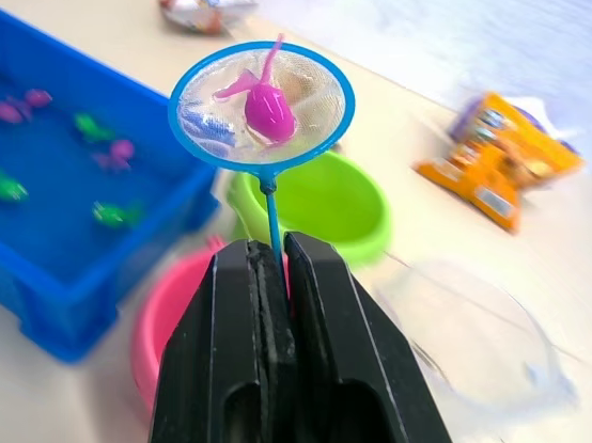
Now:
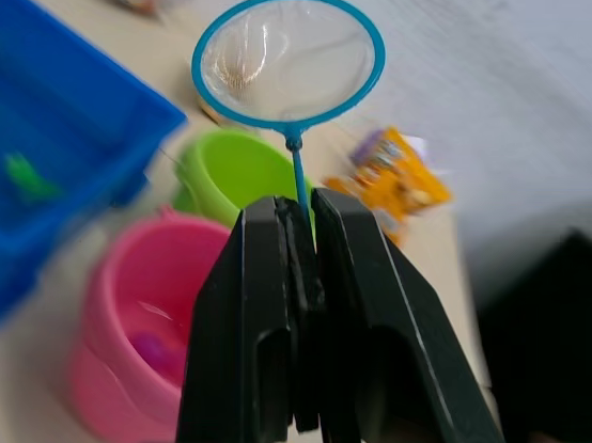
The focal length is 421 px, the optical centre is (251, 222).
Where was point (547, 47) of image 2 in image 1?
out of view
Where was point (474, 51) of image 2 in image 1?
out of view
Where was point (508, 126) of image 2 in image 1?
out of view
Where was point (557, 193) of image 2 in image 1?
out of view
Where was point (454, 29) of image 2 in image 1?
out of view
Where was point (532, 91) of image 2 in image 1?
out of view
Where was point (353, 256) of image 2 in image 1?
on the gripper
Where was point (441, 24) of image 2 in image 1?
out of view
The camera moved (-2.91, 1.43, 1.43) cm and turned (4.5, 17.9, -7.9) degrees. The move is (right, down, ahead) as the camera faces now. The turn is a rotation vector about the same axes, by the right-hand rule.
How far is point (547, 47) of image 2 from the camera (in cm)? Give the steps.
Same point in image 1: out of view, so can't triangulate
Depth by eye ≈ 62.8 cm
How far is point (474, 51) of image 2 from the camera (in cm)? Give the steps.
Same point in image 1: out of view, so can't triangulate
Depth by eye ≈ 65.7 cm
